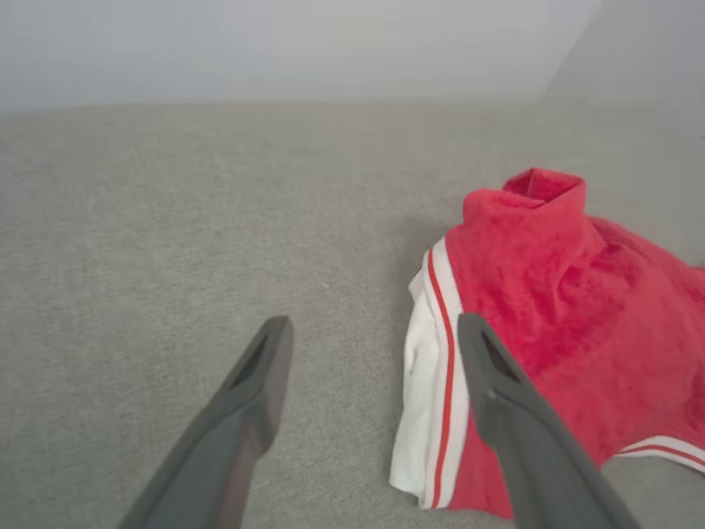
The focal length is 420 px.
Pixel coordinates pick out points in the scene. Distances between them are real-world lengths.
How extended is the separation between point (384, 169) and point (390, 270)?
0.099 meters

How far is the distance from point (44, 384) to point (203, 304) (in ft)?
0.272

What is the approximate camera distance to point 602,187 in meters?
0.386

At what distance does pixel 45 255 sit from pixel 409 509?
24.8 cm

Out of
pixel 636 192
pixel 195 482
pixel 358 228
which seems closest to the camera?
pixel 195 482

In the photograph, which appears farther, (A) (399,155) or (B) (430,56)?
(B) (430,56)

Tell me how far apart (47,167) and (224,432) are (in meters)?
0.298

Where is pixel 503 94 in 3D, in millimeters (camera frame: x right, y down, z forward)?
(259, -292, 686)

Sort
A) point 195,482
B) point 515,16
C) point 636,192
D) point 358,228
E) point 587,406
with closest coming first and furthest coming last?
point 195,482 < point 587,406 < point 358,228 < point 636,192 < point 515,16

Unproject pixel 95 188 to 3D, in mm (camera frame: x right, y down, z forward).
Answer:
(-169, -50, 281)

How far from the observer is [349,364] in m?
0.241

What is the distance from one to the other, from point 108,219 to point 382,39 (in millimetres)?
404

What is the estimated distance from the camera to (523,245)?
223mm

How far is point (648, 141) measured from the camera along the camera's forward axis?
46.8cm

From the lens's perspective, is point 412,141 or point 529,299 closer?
point 529,299

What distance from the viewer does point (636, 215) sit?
1.222ft

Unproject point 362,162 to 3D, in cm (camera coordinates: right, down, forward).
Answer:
(0.8, -8.4, 33.8)

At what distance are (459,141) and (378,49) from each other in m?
0.230

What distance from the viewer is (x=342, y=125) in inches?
14.34

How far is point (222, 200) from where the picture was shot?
291mm

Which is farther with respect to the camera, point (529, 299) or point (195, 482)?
point (529, 299)

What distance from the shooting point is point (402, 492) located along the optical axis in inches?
8.49

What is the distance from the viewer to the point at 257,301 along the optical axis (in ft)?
0.826
